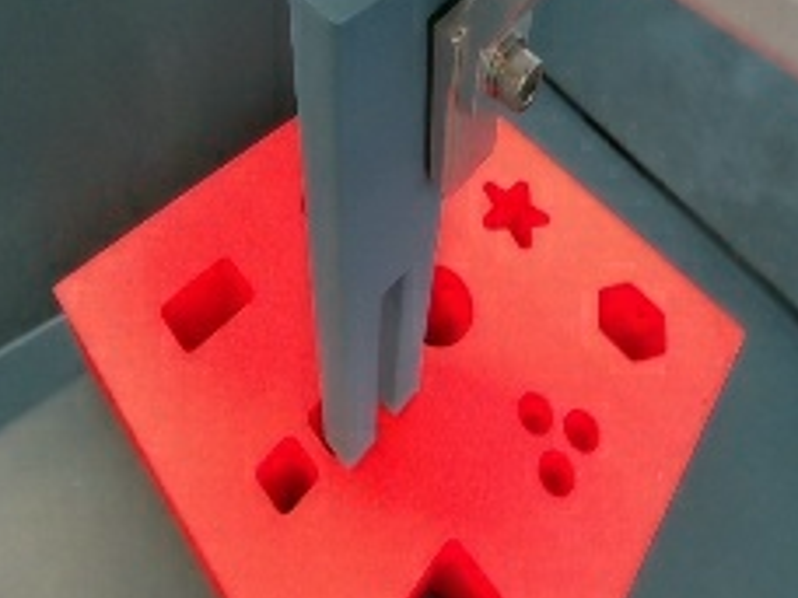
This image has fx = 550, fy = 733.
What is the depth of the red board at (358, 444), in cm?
23.8
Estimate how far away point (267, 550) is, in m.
0.190
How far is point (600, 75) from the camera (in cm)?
41.2
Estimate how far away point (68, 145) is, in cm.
25.8
